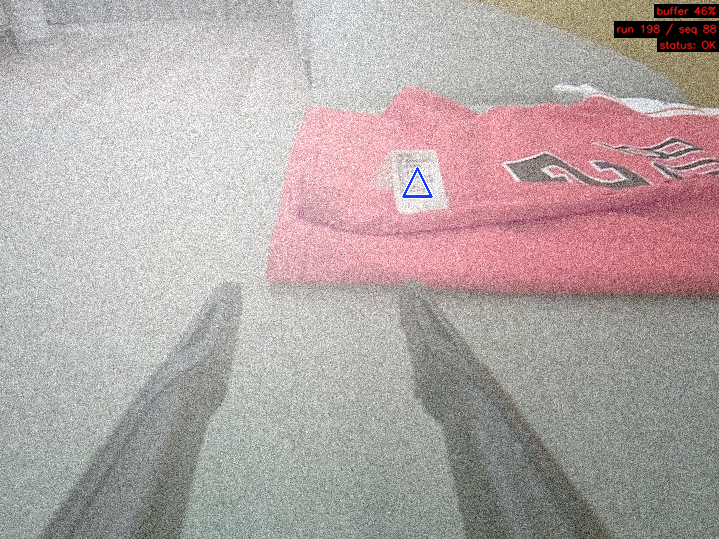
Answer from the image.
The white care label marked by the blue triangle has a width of 1.0 in.
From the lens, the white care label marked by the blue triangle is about 7.9 in away.
